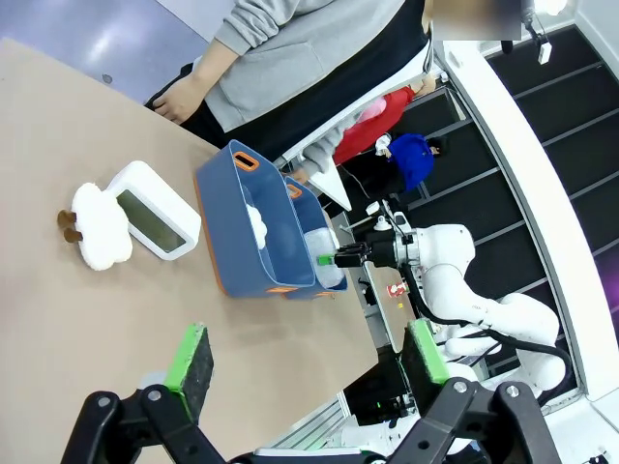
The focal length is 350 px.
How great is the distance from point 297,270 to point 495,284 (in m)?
4.167

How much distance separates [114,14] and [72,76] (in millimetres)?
2235

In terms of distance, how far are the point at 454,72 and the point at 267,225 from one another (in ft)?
16.133

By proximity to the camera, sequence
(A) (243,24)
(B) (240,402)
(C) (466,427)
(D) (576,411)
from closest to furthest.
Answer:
(C) (466,427) → (B) (240,402) → (A) (243,24) → (D) (576,411)

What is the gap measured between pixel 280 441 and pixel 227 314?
1.355 feet

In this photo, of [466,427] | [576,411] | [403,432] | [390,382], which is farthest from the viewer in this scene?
[576,411]

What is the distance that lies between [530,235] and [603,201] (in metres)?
1.125

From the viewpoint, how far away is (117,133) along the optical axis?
470 mm

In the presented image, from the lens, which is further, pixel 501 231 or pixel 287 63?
pixel 501 231

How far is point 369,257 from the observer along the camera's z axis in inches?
30.17

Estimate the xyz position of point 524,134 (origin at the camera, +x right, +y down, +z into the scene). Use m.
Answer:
(2.852, -1.355, 3.898)

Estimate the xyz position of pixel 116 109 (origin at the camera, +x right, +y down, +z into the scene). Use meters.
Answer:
(-0.311, -0.206, 0.483)

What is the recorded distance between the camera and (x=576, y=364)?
3262 mm

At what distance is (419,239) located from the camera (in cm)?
73.1

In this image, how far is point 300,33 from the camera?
0.657 m

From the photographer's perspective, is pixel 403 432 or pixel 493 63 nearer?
pixel 403 432

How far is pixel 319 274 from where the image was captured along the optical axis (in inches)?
31.82

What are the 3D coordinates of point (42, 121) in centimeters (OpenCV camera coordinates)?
(-34.2, -14.9, 33.9)

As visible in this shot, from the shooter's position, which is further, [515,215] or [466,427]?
[515,215]

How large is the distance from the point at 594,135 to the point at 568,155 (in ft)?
1.709

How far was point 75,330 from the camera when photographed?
30.5 centimetres

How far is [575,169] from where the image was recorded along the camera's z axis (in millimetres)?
3498

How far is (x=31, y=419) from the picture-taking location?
0.700ft
